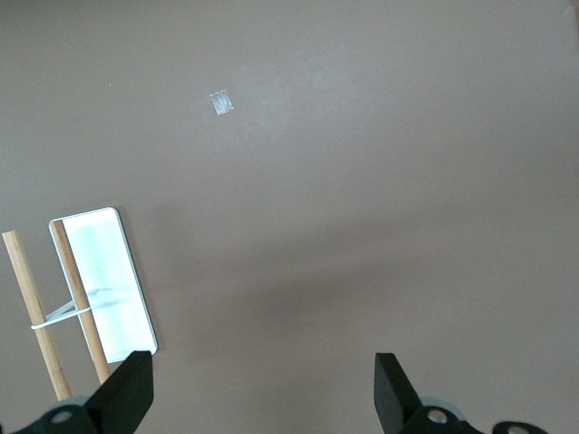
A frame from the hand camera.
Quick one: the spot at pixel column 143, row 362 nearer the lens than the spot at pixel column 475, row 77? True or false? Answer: True
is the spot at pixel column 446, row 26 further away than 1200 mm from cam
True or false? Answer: False
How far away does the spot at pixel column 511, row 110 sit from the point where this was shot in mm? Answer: The depth is 516 mm.
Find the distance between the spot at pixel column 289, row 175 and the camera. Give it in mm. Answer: 536 mm from the camera.
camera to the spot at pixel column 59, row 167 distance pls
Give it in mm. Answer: Maybe 540 mm.
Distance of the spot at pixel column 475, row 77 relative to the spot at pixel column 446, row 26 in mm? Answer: Around 78 mm.
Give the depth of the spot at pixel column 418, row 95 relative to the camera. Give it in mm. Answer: 515 mm or so.
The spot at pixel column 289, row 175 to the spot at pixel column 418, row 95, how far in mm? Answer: Estimated: 208 mm.
